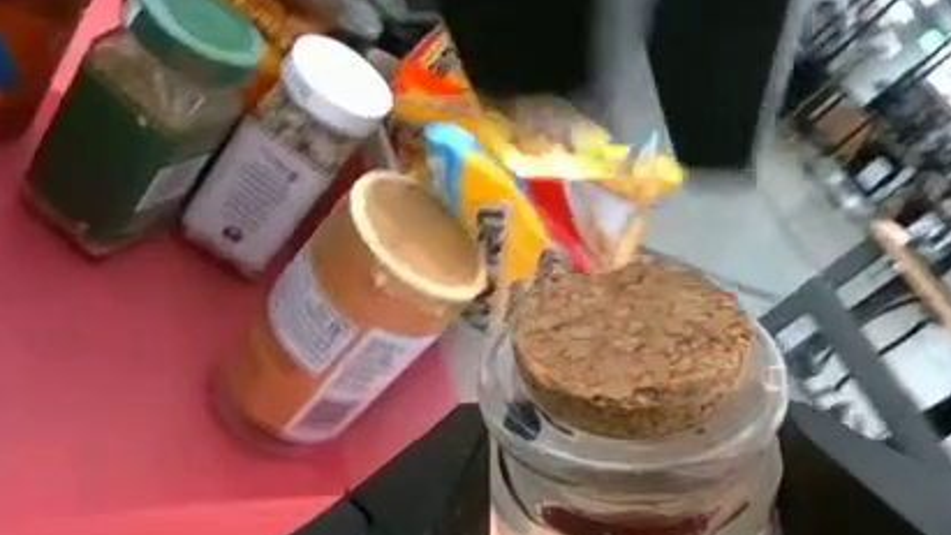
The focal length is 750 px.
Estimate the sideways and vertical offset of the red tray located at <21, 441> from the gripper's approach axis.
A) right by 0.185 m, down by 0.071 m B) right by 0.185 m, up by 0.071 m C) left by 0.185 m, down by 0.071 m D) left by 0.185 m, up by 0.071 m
C) left by 0.185 m, down by 0.071 m
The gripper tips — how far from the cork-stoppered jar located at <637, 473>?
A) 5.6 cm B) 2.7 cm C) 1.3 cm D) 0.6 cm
B) 2.7 cm
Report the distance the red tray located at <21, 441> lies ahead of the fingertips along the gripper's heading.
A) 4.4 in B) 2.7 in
A) 4.4 in
